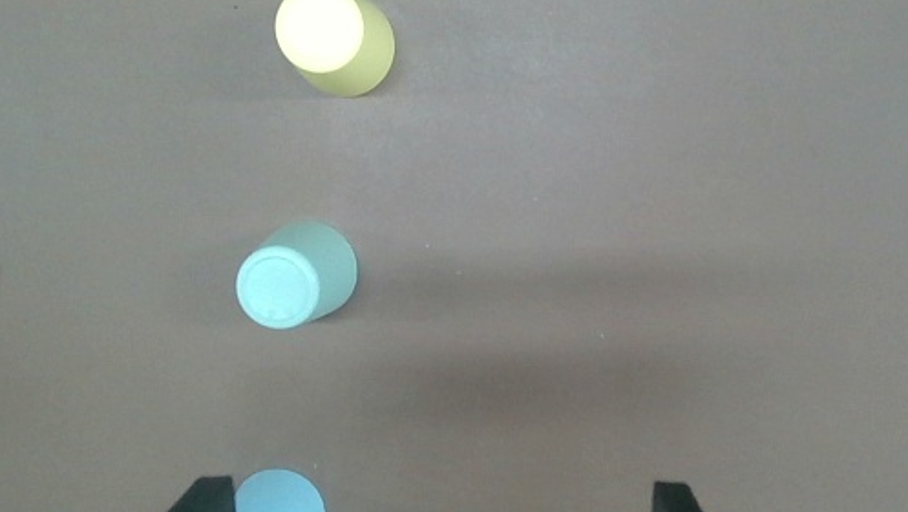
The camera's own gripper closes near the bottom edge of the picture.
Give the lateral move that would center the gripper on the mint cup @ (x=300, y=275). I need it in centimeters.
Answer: left by 11.7
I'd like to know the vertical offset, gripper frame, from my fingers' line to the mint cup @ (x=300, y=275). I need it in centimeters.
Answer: up by 0.1
